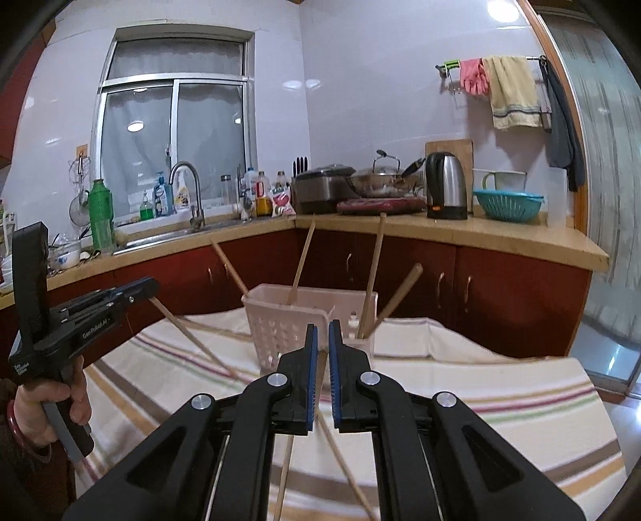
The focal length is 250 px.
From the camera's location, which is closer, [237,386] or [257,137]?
[237,386]

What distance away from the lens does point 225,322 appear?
605 millimetres

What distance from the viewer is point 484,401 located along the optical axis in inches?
10.21

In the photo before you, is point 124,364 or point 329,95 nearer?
point 124,364

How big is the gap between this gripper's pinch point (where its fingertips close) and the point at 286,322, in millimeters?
191

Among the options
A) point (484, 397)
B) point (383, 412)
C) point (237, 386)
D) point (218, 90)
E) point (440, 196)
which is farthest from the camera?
point (218, 90)

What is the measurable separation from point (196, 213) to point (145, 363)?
0.985m

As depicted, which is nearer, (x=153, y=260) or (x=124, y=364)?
(x=124, y=364)

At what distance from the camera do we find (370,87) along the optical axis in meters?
1.160

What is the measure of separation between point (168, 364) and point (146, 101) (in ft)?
5.443

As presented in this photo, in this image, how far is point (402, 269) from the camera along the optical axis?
0.705m

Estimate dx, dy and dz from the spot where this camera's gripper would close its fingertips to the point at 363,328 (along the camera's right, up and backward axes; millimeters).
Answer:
(51, -35, -166)

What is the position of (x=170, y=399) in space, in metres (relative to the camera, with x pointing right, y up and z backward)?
(-0.252, -0.214, -0.309)

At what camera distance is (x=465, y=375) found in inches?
12.56

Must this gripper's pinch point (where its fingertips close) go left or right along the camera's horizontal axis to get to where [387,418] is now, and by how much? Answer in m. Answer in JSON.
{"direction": "right", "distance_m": 0.017}

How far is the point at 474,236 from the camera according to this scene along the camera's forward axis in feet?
1.656

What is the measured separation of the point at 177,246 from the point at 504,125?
1360 mm

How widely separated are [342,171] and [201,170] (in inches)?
37.21

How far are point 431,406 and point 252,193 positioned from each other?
1456mm

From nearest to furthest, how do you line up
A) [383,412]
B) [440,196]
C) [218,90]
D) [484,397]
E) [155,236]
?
1. [383,412]
2. [484,397]
3. [440,196]
4. [155,236]
5. [218,90]

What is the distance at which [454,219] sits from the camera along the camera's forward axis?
2.309ft

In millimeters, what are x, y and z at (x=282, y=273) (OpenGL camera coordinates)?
(-176, -13, -1080)

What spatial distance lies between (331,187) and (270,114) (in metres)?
0.883

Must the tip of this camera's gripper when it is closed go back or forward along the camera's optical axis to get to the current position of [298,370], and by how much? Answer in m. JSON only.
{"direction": "back", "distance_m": 0.043}

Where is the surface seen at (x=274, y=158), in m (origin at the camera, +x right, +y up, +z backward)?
(-0.326, 0.768, -1.550)

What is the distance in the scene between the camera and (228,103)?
1.390 metres

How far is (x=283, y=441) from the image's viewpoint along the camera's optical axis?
0.253 m
